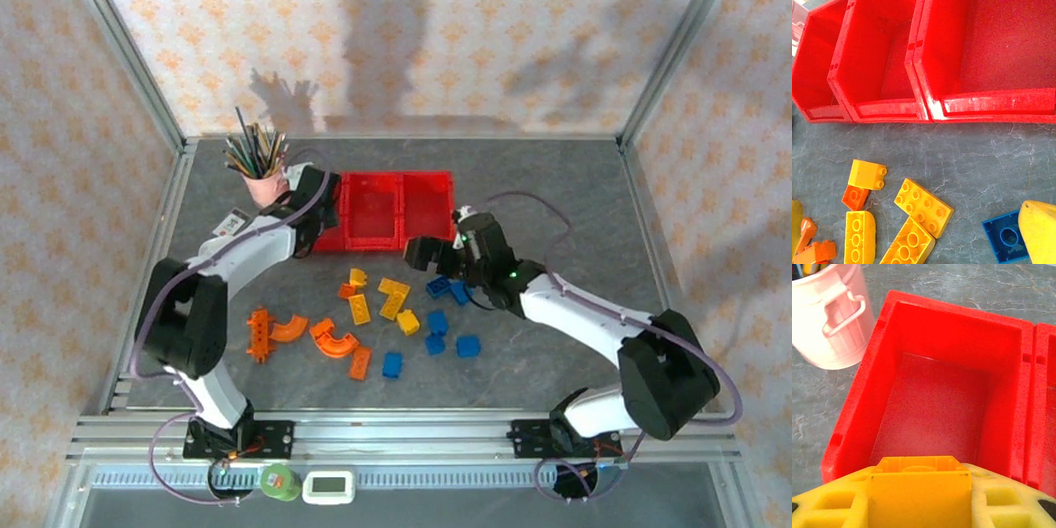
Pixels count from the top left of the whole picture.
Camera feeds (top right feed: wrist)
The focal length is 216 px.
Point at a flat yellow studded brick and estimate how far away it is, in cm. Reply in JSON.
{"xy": [922, 206], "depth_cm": 22.4}
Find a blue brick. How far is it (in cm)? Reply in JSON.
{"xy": [1005, 239], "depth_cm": 16.6}
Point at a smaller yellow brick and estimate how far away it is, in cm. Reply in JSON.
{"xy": [867, 175], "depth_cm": 26.2}
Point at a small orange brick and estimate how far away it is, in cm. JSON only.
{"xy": [855, 195], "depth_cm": 28.7}
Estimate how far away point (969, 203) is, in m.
0.207
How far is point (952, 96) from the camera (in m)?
0.195
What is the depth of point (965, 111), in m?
0.195
